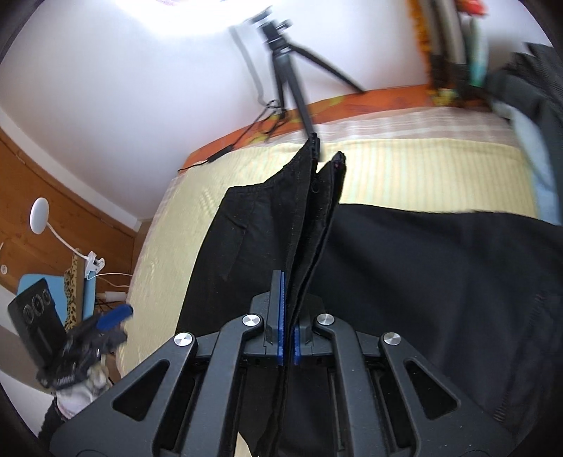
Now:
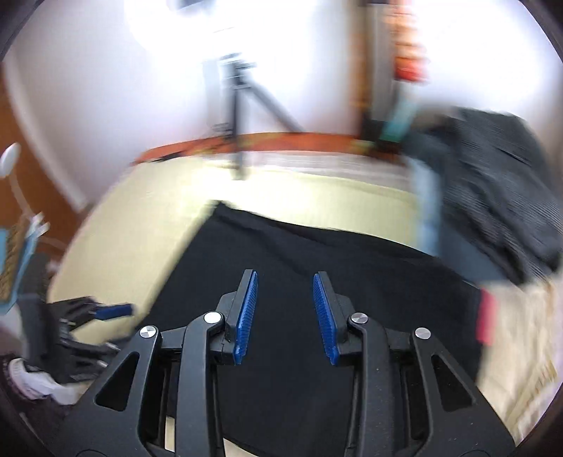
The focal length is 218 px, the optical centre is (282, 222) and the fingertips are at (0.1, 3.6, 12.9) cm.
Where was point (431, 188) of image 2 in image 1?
[534, 140]
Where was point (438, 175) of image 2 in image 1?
[535, 124]
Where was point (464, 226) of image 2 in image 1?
out of view
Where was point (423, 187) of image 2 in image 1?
[524, 138]
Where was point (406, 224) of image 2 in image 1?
[518, 188]
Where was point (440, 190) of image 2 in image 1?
[546, 142]
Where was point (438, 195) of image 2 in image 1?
[545, 149]
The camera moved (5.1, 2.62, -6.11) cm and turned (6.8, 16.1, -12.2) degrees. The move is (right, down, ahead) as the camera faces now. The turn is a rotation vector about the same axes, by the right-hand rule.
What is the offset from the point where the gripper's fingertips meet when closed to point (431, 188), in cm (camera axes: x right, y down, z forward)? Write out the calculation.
In image 1: (534, 140)
Lens distortion: too large to triangulate
Depth ≈ 23.0 cm
Right of the camera ≈ 19.2 cm
Down from the camera ≈ -4.4 cm
Offset = (right, down, depth) - fingertips = (19.2, -4.4, 23.0) - (0.1, 3.6, 12.9) = (19.1, -8.0, 10.1) cm
Between the fingers? no
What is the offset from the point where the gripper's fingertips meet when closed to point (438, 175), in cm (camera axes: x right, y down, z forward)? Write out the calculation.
In image 1: (535, 124)
Lens distortion: too large to triangulate
Depth ≈ 20.9 cm
Right of the camera ≈ 18.9 cm
Down from the camera ≈ -5.8 cm
Offset = (right, down, depth) - fingertips = (18.9, -5.8, 20.9) - (0.1, 3.6, 12.9) = (18.8, -9.4, 8.0) cm
Between the fingers? no
